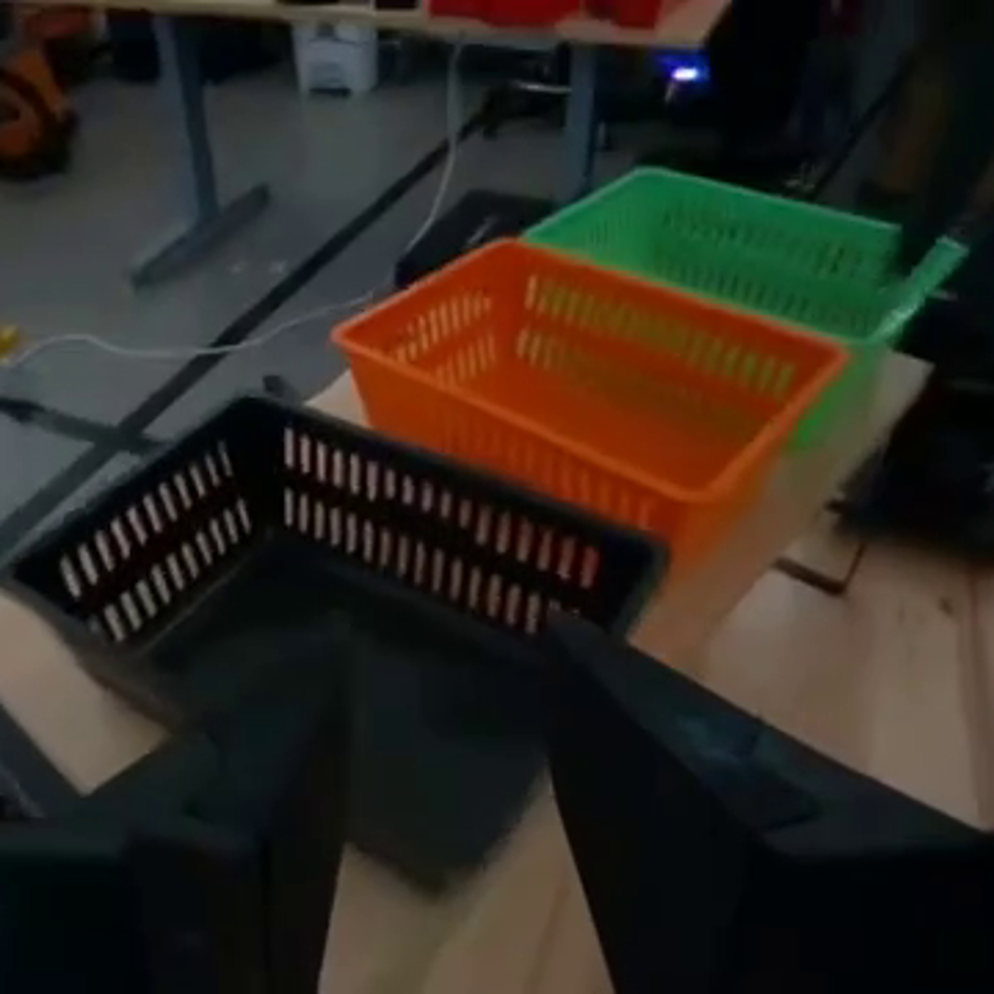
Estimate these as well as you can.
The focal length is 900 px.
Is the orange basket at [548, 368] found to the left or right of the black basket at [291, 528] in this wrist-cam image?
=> Right.
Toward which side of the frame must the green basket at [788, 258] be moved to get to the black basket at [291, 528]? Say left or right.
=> Left.
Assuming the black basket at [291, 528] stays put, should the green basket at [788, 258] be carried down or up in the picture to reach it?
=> Down.
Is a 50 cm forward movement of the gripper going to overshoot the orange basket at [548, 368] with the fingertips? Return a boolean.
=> True
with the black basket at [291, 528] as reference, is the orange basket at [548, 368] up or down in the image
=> Up.
